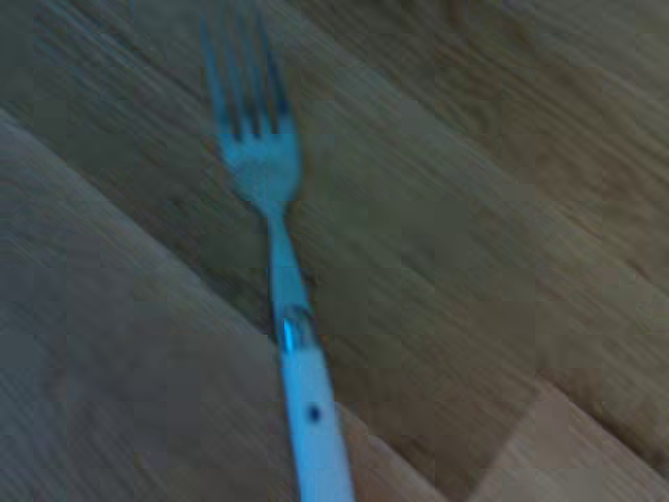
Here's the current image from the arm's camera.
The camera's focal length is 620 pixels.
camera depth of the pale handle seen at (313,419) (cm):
20.1
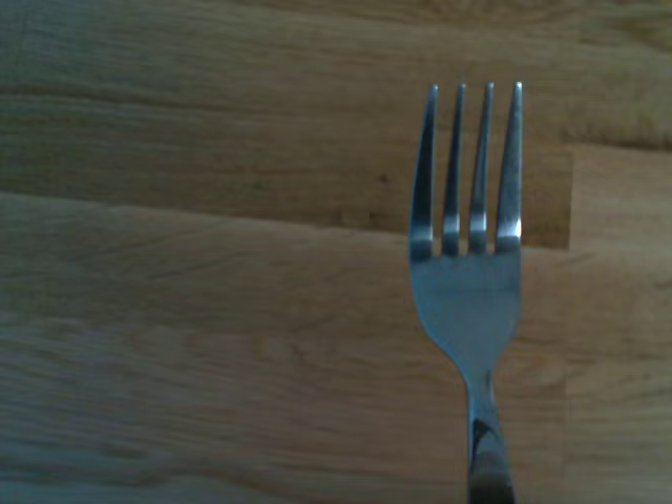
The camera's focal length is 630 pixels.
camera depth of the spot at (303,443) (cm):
25.7
